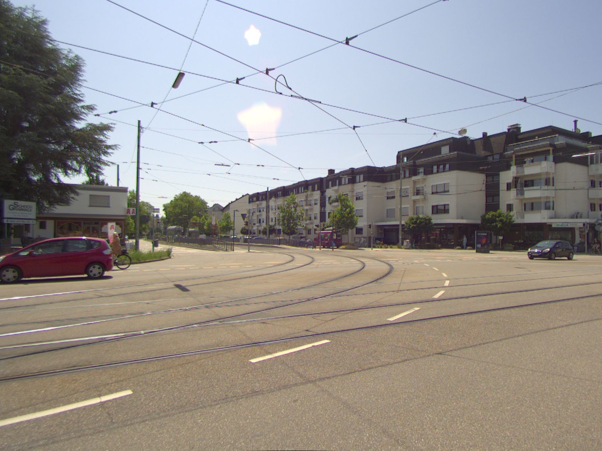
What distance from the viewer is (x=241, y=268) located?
646 inches

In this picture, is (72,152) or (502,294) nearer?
(502,294)

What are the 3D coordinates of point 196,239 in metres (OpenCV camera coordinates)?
(-15.16, 1.91, 53.67)

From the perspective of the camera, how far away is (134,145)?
3347 cm

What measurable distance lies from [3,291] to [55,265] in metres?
3.29

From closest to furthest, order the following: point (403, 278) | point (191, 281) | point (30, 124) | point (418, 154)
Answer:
point (191, 281) < point (403, 278) < point (30, 124) < point (418, 154)

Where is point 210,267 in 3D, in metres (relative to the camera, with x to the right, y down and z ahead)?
(-4.09, 1.83, 16.73)

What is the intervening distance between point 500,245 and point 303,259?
3367cm

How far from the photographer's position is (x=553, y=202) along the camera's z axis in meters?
44.8

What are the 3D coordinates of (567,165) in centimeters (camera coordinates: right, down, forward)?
(3172, -681, 4472)

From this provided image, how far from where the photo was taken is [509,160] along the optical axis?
158 feet

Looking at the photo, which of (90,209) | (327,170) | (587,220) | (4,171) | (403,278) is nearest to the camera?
(403,278)

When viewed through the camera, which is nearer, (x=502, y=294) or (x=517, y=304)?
(x=517, y=304)

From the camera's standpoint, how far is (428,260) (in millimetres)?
22163

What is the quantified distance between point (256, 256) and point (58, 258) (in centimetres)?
1379

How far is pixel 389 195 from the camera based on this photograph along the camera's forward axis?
196ft

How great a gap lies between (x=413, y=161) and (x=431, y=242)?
45.1 ft

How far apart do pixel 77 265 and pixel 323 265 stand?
33.8 ft

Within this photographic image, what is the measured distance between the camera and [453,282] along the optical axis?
1239cm

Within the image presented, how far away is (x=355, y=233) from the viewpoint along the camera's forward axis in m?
55.4

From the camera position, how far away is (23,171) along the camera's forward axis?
1155 inches

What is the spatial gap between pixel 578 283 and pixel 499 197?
42.2 m

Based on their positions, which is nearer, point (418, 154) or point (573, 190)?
point (573, 190)
